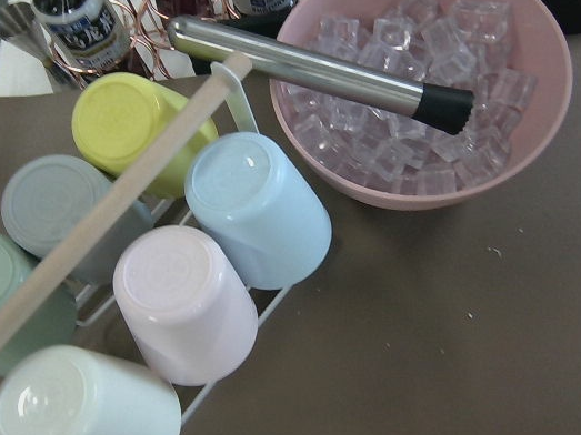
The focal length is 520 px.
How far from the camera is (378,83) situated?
344 millimetres

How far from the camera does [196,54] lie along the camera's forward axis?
1.122 ft

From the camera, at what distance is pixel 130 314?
0.820ft

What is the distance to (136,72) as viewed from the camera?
509mm

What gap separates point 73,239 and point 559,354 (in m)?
0.34

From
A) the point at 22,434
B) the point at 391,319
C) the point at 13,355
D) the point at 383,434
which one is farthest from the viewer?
the point at 391,319

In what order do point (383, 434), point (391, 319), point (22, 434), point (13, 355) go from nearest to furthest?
point (22, 434), point (13, 355), point (383, 434), point (391, 319)

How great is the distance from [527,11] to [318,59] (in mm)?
155

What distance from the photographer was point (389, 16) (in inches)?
16.23

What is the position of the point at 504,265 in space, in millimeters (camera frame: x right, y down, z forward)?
(163, 37, 397)

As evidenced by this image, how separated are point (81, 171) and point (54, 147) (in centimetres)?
21.6

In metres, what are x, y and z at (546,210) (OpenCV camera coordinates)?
(0.199, -0.006, 0.409)

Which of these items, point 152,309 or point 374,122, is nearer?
point 152,309

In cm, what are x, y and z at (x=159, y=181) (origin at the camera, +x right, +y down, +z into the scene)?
(-8.2, -2.3, 32.3)

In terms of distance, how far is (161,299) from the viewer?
247 mm

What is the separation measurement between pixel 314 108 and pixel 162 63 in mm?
223

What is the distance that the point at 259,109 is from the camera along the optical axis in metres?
0.46

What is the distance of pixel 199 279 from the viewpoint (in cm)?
25.1

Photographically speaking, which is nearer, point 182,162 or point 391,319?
point 182,162

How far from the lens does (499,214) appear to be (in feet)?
1.35

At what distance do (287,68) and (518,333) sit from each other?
25.2 cm

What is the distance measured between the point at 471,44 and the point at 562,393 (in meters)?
0.26

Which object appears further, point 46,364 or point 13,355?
point 13,355
